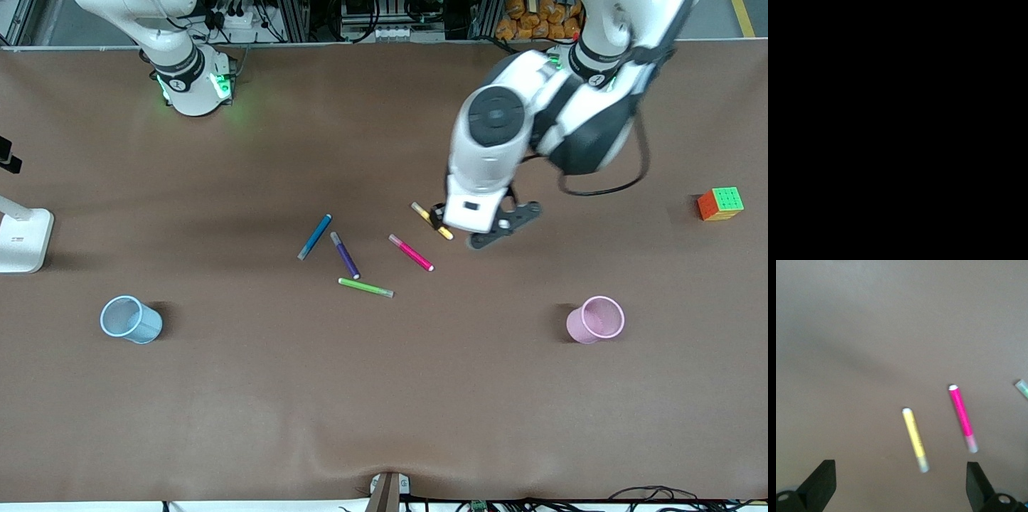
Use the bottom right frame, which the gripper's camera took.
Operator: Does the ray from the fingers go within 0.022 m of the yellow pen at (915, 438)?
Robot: no
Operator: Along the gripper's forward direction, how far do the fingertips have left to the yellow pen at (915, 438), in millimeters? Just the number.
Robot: 248
